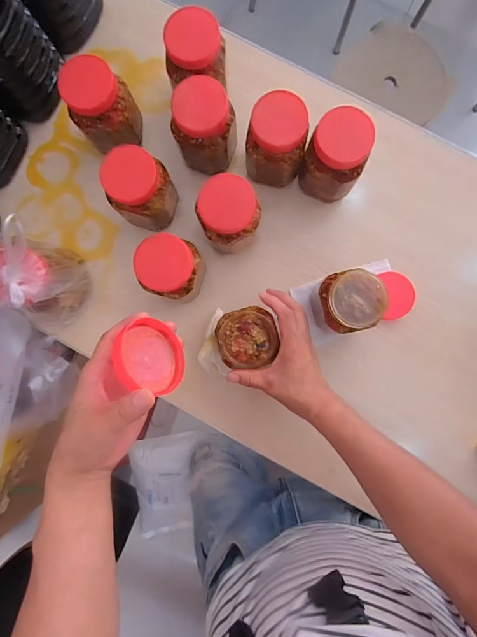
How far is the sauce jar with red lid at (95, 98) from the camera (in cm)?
50.8
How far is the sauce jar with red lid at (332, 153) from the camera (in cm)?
49.7
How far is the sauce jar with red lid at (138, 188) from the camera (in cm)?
50.2
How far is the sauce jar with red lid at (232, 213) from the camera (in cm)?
50.1
